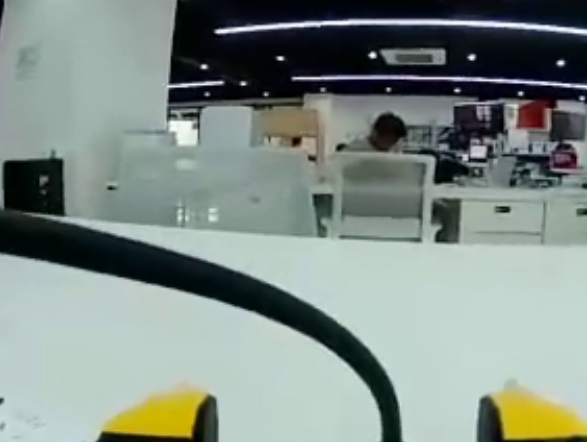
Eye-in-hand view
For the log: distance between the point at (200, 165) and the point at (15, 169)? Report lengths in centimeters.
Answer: I get 194.6 centimeters.
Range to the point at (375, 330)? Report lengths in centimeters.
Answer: The camera is 34.6 centimeters from the point at (375, 330).
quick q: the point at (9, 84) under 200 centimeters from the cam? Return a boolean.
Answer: false
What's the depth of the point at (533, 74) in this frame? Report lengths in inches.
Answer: Close to 175.9 inches.
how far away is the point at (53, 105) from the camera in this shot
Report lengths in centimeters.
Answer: About 245.9 centimeters from the camera.
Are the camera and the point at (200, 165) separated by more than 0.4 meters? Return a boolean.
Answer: true
